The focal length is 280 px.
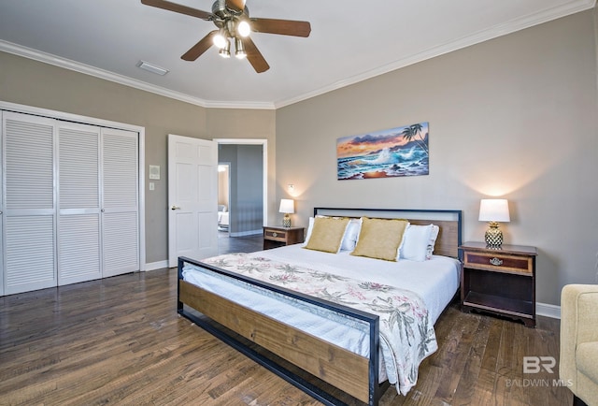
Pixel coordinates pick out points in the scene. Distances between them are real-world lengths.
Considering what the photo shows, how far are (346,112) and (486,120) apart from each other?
181 centimetres

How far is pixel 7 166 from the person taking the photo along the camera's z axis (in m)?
3.26

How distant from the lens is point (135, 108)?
14.2 feet

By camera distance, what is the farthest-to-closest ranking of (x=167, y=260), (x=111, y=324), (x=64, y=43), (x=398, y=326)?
1. (x=167, y=260)
2. (x=64, y=43)
3. (x=111, y=324)
4. (x=398, y=326)

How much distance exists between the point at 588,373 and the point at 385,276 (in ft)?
3.90

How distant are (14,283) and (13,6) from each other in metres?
2.97

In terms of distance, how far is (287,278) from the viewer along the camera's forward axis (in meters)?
2.16

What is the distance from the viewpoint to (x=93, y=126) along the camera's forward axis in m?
3.91

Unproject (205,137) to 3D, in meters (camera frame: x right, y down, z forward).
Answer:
(-1.75, -1.21, 5.20)

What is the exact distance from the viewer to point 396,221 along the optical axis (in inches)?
122

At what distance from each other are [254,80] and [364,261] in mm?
3099

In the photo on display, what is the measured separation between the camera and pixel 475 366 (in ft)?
6.22

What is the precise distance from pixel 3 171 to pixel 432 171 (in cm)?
503

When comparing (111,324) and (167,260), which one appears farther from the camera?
(167,260)

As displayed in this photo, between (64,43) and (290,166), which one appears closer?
(64,43)

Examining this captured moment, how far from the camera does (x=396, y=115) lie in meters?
3.65

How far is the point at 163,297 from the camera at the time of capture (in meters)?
3.21

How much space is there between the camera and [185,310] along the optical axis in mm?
2846

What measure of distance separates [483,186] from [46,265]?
531 cm

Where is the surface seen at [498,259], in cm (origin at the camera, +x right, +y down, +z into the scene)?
(187, 53, 261)

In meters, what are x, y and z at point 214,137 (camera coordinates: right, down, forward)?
(-1.58, -1.23, 5.22)

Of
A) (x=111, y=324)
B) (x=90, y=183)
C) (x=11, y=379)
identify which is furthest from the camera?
(x=90, y=183)

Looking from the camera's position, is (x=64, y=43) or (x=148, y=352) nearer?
(x=148, y=352)
